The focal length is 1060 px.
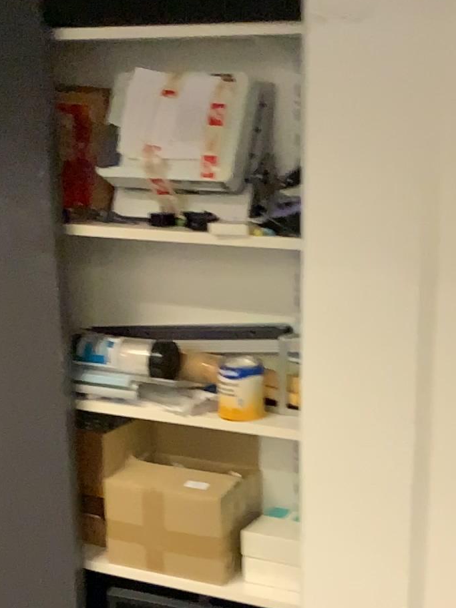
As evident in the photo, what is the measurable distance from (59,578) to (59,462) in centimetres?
28

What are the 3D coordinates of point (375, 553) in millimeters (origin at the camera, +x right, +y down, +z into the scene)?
(282, 477, 1996)

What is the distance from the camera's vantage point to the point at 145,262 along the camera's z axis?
2.58 m

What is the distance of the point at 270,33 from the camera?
6.81 feet

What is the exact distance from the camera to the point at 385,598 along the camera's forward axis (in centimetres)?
200

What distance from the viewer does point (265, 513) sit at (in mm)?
2343

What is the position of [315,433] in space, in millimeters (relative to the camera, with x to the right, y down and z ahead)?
(167, 247, 2015)

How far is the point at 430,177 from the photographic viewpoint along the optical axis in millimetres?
1846

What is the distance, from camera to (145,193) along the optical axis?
2296 millimetres

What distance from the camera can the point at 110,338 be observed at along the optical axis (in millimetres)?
2625

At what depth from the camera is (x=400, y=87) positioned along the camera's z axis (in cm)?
184

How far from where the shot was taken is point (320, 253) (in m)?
1.95

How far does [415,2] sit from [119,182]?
0.81m

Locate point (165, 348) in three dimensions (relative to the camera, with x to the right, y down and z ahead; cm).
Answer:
(-15, 11, 252)
